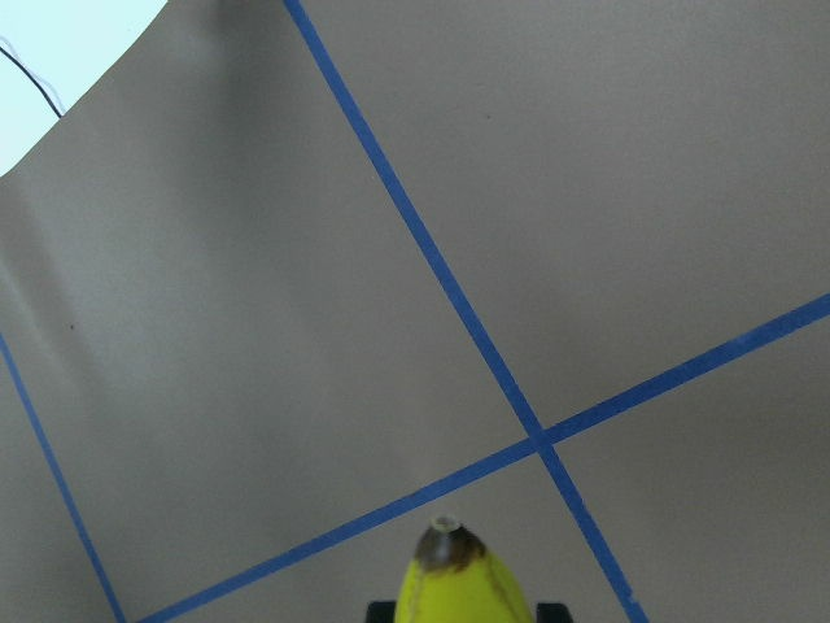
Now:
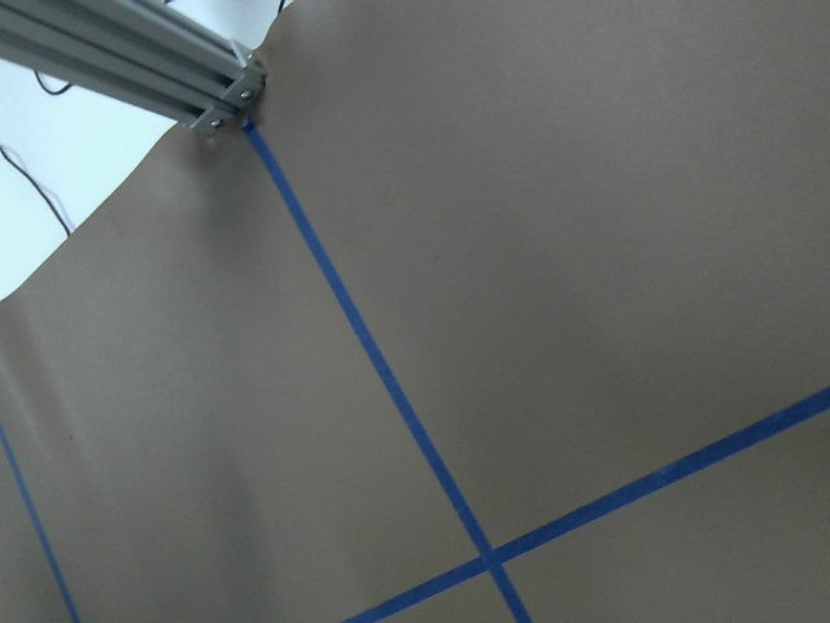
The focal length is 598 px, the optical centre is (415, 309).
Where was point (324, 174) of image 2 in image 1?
[363, 26]
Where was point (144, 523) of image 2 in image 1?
[155, 419]
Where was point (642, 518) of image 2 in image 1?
[711, 390]
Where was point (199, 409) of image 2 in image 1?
[216, 293]
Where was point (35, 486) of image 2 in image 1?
[34, 384]
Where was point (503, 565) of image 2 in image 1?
[554, 445]
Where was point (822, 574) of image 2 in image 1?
out of view
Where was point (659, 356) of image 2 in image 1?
[739, 213]
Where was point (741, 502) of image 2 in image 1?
[822, 369]
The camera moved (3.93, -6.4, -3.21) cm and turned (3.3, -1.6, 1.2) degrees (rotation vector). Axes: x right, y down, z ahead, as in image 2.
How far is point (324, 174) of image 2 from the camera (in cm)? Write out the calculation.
In image 1: (363, 26)
Lens distortion: small
With the camera's turn undone = (363, 26) rotated by (-3.3, 1.6, -1.2) degrees = (375, 69)
Disparity in y = 69 − 174 = -105 px
Pixels from centre = 69 − 309 = -240 px
Depth = (focal length × move down − pixels from centre × move ahead) / disparity = (598 × (-6.4) − (-240) × (-3.21)) / (-105) = (-3827.2 − 770.4) / (-105) = -4597.6 / (-105) = 43.8 cm
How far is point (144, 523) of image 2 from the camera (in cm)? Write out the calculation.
In image 1: (155, 419)
Lens distortion: small
With the camera's turn undone = (155, 419) rotated by (-3.3, 1.6, -1.2) degrees = (174, 459)
Disparity in y = 459 − 523 = -64 px
Pixels from centre = 459 − 309 = 150 px
Depth = (focal length × move down − pixels from centre × move ahead) / disparity = (598 × (-6.4) − 150 × (-3.21)) / (-64) = (-3827.2 − (-481.5)) / (-64) = -3345.7 / (-64) = 52.3 cm
